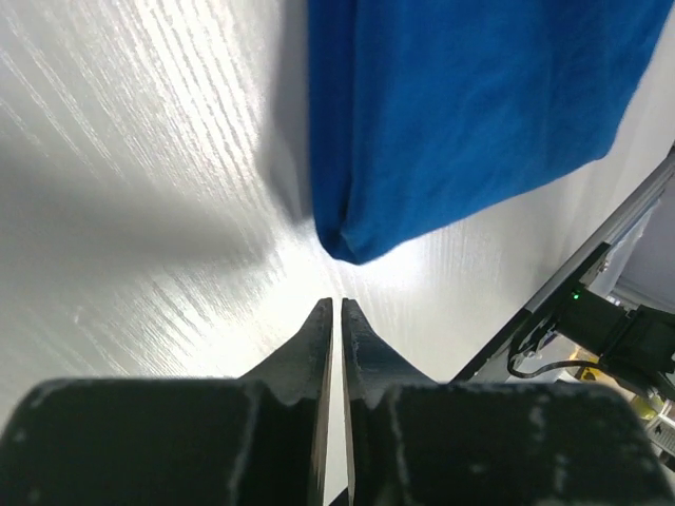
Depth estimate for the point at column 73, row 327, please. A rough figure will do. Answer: 11 centimeters.
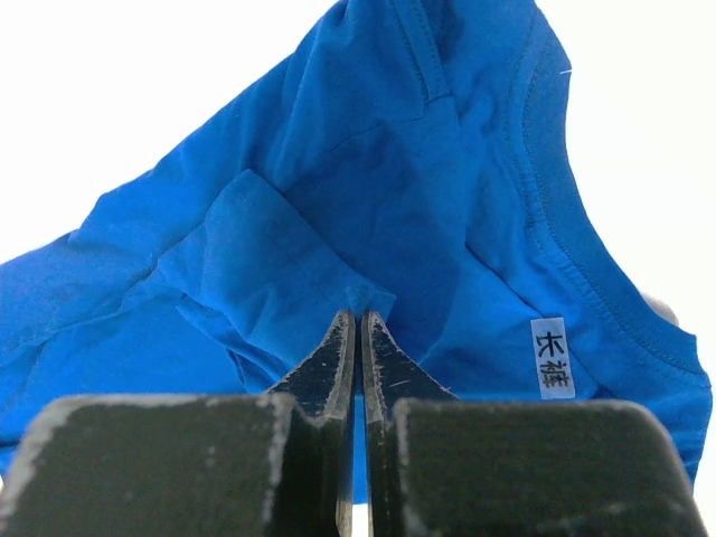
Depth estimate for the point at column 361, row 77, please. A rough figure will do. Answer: 19 centimeters.
